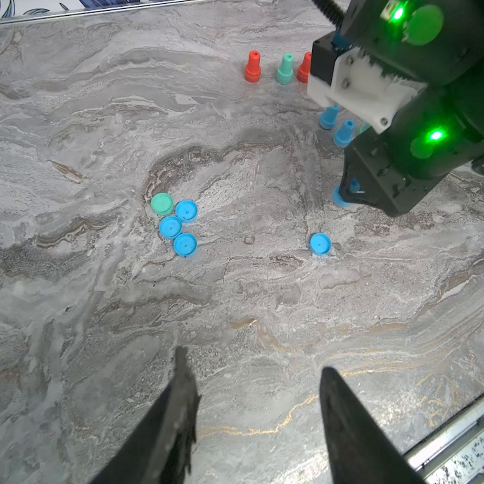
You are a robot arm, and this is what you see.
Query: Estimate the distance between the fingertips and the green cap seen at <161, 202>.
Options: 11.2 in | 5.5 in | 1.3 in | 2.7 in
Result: 11.2 in
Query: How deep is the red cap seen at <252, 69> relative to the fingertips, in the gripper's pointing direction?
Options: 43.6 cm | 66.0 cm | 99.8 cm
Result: 43.6 cm
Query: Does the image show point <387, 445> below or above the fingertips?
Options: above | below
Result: below
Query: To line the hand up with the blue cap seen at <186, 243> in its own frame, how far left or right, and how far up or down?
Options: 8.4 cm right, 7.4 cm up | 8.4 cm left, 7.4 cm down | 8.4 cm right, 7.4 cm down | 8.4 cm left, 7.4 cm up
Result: 8.4 cm left, 7.4 cm down
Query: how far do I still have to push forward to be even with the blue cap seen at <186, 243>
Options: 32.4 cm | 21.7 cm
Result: 21.7 cm
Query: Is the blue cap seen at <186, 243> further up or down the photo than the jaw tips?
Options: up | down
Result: up
